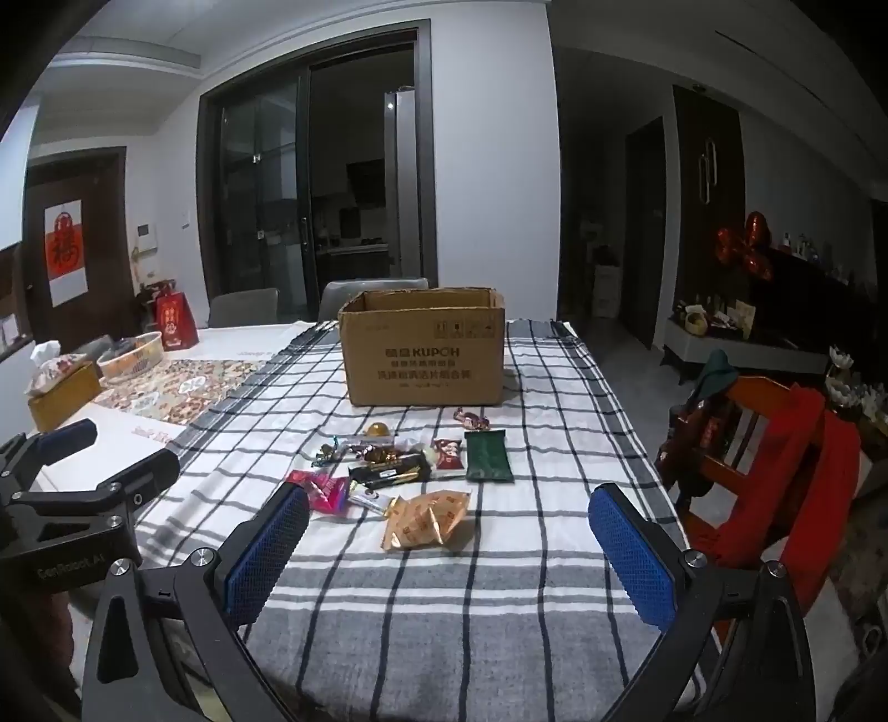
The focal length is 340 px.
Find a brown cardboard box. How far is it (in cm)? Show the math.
Location: (430, 347)
Endpoints: (342, 346), (503, 346)
Apparent size = 503 − 342 = 161 px
Real size ≈ 22.6 cm
Depth = focal length × real size ÷ apparent size = 340 × 22.6 ÷ 161 = 47.7 cm
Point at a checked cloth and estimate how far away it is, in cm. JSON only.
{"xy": [516, 622], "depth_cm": 21.3}
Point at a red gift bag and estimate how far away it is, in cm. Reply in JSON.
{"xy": [177, 327], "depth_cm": 83.4}
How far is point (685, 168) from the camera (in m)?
1.674
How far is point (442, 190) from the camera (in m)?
1.435
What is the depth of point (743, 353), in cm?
183.5
